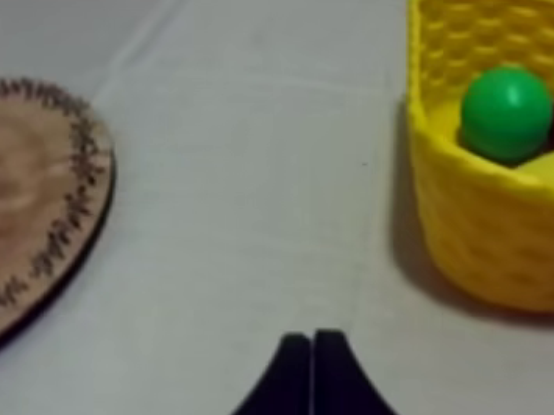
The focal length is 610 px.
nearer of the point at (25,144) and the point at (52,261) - The point at (52,261)
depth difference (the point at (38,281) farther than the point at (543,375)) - 44 millimeters
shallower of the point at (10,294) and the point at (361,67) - The point at (10,294)
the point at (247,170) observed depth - 401 millimeters
